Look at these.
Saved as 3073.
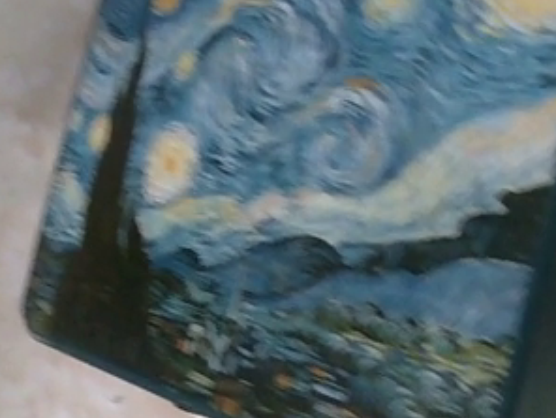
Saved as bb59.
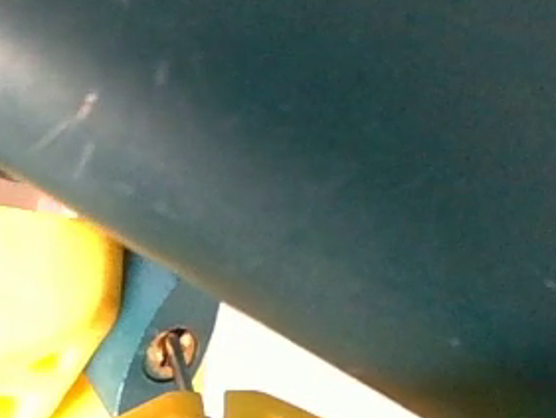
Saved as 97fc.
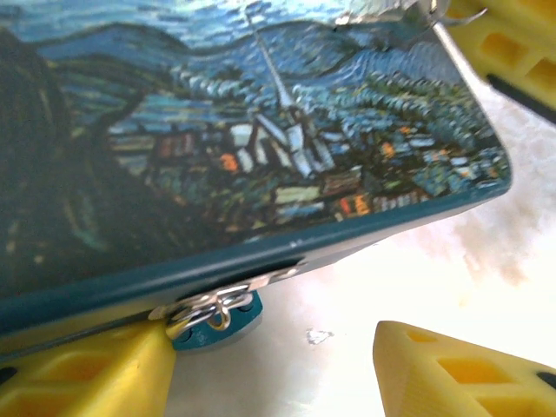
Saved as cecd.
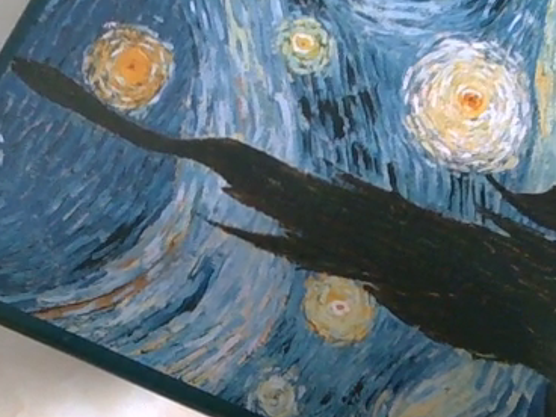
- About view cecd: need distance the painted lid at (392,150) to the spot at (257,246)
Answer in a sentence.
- The Euclidean distance from the painted lid at (392,150) to the spot at (257,246) measures 0.027 m.
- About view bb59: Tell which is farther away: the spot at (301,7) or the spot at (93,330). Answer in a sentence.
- Between the spot at (301,7) and the spot at (93,330), the more distant from the lens is the spot at (93,330).
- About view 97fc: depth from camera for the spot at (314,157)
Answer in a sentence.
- The spot at (314,157) has a depth from the camera of 0.060 m.
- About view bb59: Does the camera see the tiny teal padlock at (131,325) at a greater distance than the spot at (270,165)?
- yes
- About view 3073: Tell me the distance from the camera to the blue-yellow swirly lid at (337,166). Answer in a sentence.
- Looking through the camera, the blue-yellow swirly lid at (337,166) is about 0.168 m away.
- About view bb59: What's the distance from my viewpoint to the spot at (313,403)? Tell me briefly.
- The camera depth at the spot at (313,403) is 0.279 m.
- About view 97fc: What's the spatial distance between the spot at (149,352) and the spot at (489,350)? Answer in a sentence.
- The segment joining the spot at (149,352) and the spot at (489,350) has a length of 0.074 m.
